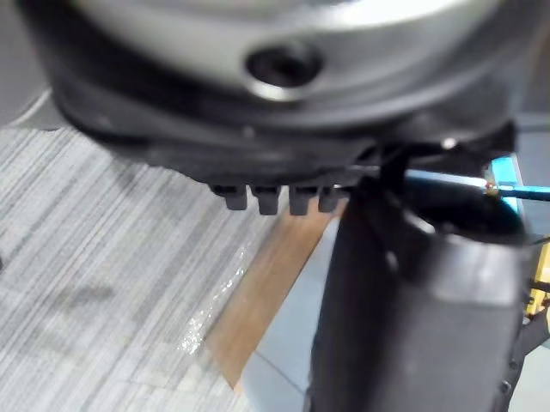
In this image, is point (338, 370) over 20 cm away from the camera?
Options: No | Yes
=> No
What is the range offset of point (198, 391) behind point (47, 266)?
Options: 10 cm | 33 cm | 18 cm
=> 33 cm
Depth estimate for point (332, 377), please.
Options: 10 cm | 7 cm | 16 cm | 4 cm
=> 7 cm
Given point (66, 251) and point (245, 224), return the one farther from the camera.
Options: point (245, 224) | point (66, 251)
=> point (245, 224)
